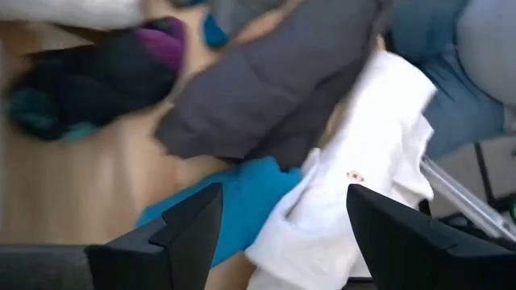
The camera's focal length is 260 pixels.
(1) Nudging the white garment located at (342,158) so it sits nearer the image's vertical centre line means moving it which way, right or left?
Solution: Left.
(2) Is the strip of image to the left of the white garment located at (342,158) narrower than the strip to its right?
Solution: No.
